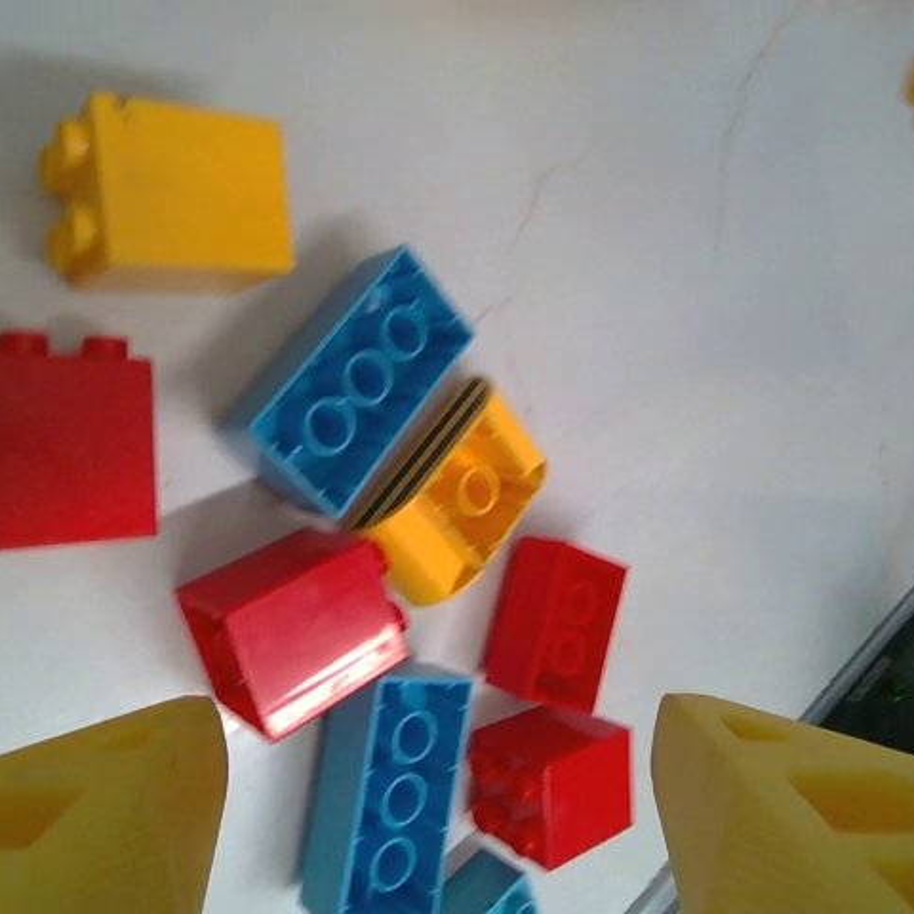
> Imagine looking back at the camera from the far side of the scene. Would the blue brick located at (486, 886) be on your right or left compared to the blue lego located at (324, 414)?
left
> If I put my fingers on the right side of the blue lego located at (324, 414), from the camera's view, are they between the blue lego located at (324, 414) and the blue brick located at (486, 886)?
yes
